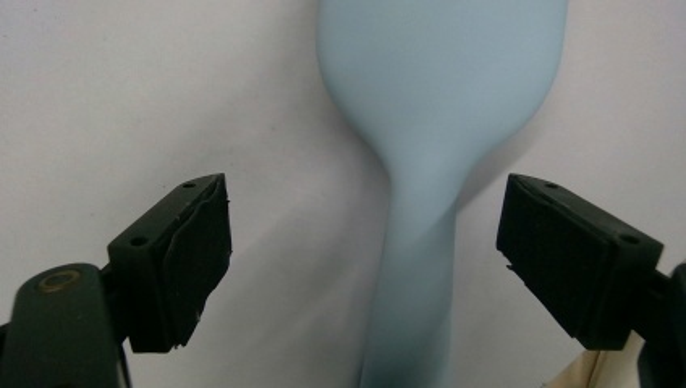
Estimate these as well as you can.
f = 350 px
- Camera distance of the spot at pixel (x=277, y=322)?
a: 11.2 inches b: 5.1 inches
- b: 5.1 inches
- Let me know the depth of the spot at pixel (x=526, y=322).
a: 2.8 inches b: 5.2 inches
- b: 5.2 inches
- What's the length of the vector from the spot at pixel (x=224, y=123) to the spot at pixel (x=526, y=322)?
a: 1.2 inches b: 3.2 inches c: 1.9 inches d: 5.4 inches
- d: 5.4 inches
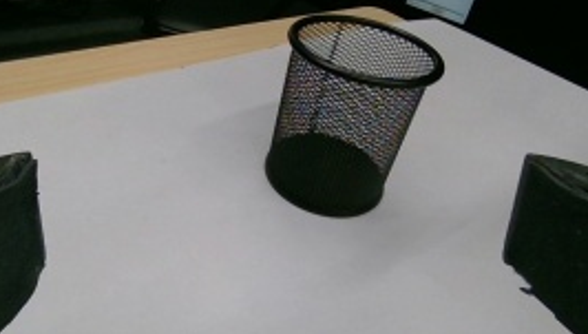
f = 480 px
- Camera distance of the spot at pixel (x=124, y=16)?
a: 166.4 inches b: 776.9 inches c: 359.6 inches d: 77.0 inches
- d: 77.0 inches
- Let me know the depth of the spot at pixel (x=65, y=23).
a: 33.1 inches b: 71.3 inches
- b: 71.3 inches
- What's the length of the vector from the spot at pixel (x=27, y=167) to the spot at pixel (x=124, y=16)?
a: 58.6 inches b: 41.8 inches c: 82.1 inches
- c: 82.1 inches
